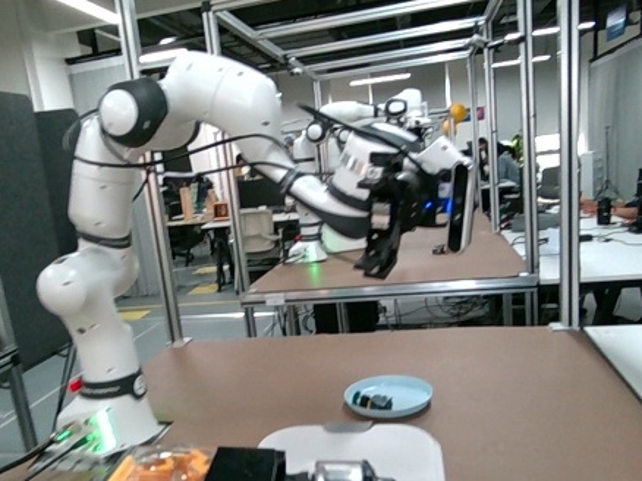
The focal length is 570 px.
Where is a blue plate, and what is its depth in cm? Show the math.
Location: (412, 393)
Edge pixels: (345, 397), (431, 397)
Span in pixels = 431 - 345 = 86 px
Real span ≈ 17.9 cm
Depth = focal length × real span / span in pixels = 570 × 17.9 / 86 = 118.6 cm
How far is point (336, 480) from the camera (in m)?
0.139
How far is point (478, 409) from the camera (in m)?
1.121
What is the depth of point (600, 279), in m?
2.123
